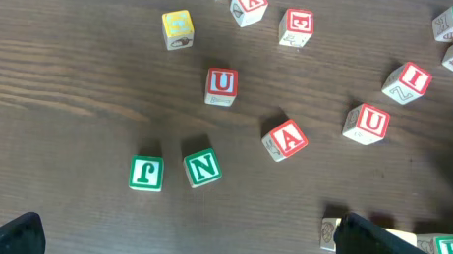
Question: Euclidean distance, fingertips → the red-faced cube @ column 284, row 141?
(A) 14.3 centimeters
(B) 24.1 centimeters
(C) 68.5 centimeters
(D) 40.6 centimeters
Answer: B

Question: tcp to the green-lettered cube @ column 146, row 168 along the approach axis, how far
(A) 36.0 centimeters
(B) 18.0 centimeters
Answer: B

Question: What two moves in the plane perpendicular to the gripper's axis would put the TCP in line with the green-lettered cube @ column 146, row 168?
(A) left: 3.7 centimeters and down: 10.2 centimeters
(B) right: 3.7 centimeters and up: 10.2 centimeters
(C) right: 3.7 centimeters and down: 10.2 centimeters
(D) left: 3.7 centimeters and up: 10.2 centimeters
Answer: A

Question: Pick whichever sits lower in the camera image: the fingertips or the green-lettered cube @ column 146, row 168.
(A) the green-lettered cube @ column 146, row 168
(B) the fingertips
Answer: B

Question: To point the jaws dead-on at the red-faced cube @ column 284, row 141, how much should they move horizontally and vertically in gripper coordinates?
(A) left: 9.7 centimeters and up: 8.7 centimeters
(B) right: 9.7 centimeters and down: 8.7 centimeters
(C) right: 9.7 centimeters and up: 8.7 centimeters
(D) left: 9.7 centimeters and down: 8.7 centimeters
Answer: B

